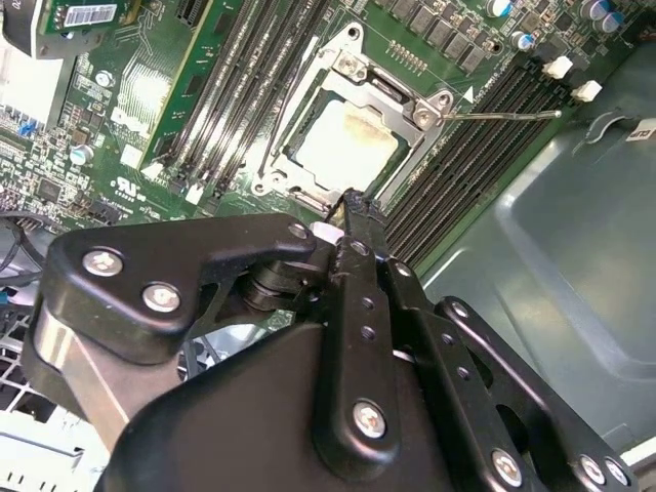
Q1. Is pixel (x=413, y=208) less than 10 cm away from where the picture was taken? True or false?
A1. False.

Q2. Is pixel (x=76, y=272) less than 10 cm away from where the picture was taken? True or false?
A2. True.

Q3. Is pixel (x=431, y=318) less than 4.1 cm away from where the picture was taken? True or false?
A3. False.

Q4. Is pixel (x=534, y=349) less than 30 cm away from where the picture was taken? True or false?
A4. True.

